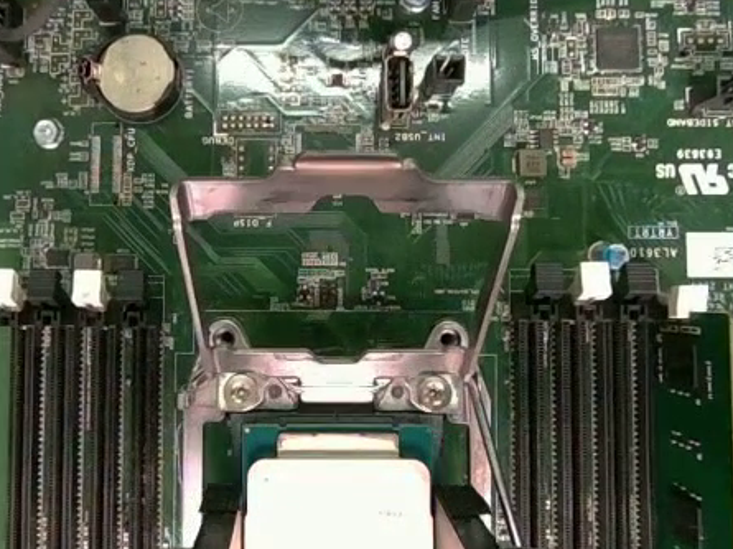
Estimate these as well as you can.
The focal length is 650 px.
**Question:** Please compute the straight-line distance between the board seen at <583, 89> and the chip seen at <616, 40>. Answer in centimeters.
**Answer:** 1.6 centimeters

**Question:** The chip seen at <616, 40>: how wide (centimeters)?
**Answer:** 1.1 centimeters

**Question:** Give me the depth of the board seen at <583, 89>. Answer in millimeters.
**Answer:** 166 millimeters

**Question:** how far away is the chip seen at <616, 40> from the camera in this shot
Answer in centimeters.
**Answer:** 16.6 centimeters

